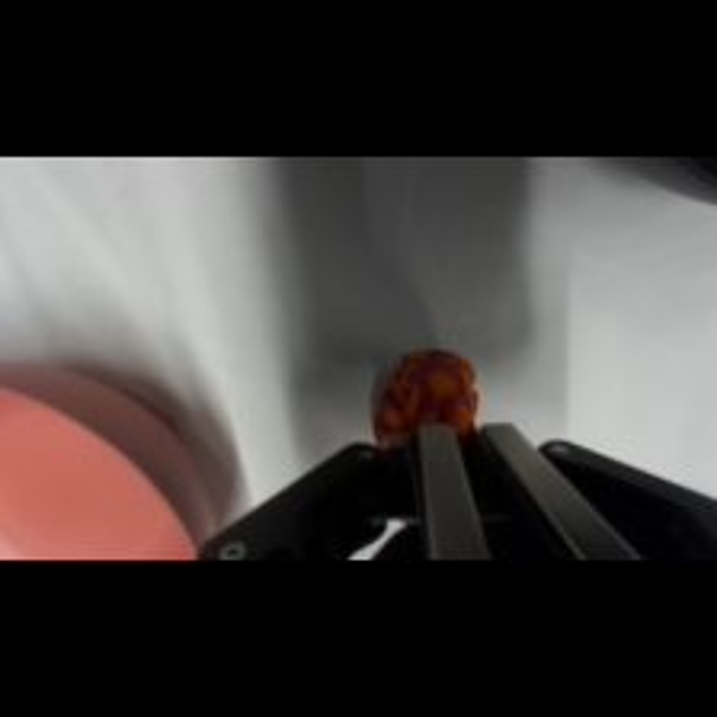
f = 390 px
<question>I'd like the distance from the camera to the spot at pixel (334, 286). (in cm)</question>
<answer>16.7 centimetres</answer>
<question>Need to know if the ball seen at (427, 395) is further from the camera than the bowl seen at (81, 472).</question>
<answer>no</answer>
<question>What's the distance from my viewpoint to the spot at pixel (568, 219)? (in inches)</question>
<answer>6.4 inches</answer>
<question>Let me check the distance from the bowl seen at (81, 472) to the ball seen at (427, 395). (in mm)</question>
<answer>174 millimetres</answer>
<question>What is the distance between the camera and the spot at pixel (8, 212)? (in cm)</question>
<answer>15.7 centimetres</answer>
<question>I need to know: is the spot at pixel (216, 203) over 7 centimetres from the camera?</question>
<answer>yes</answer>
